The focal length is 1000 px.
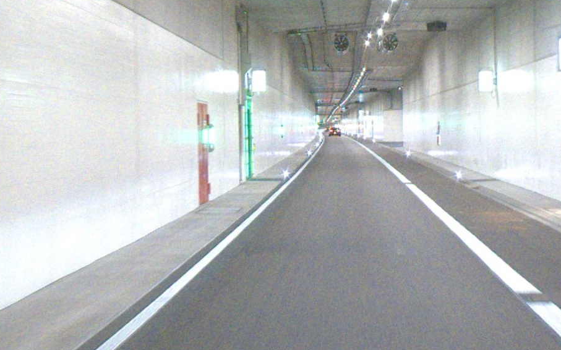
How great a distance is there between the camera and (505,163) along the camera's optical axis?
28222 mm

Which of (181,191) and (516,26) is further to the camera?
(516,26)

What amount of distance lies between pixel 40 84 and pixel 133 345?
342cm

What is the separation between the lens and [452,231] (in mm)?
15200

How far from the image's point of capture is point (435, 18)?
1318 inches

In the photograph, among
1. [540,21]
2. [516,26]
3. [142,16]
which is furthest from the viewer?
[516,26]

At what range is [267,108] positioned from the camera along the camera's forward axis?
38055 mm

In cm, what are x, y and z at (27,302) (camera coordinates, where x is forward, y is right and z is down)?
(897, -218, 105)

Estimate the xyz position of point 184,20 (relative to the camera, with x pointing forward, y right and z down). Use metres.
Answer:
(18.30, -1.74, -2.68)

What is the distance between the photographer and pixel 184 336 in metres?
7.65

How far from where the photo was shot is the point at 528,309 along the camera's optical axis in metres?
8.57

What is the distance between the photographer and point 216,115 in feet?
73.0

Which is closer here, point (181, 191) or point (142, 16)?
point (142, 16)

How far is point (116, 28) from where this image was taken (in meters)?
12.8

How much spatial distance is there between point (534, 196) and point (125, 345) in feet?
52.9

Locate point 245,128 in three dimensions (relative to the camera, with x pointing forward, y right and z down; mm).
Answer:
(29041, -989, -1274)

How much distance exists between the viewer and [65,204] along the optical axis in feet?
34.5

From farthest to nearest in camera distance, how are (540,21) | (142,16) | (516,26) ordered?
(516,26), (540,21), (142,16)

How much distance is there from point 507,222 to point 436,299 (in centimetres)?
780

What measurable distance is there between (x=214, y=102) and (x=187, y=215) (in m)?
5.08

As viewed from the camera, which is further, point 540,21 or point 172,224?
point 540,21

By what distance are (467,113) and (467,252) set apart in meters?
25.2

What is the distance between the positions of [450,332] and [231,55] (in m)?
18.8
